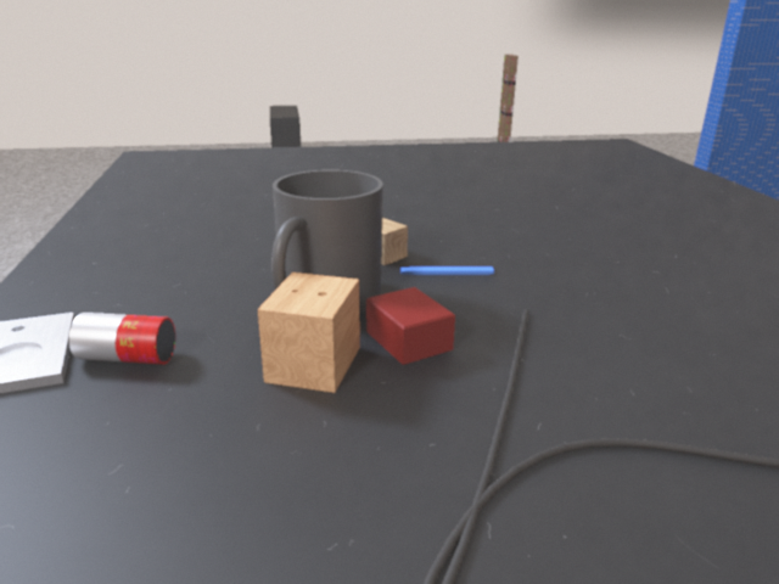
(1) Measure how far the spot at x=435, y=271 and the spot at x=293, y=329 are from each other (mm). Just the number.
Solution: 219
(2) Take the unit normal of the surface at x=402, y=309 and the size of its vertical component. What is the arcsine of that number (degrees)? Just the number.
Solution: 90
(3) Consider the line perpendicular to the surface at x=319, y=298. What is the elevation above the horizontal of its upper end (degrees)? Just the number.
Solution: 88
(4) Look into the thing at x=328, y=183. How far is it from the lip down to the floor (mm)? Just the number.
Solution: 95
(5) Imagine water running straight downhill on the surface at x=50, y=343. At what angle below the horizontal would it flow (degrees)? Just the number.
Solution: 0
